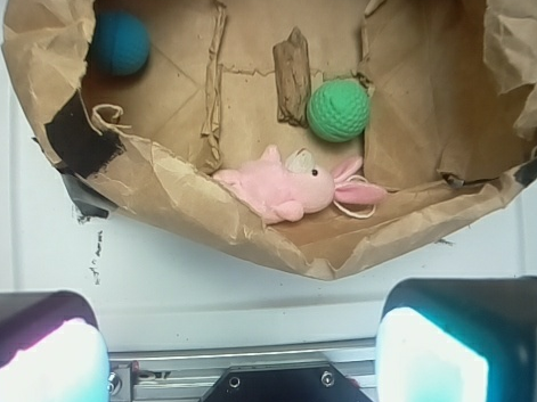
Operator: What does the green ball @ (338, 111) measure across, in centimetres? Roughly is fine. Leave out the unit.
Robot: 4
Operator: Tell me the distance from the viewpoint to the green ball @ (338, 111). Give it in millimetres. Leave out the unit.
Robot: 229
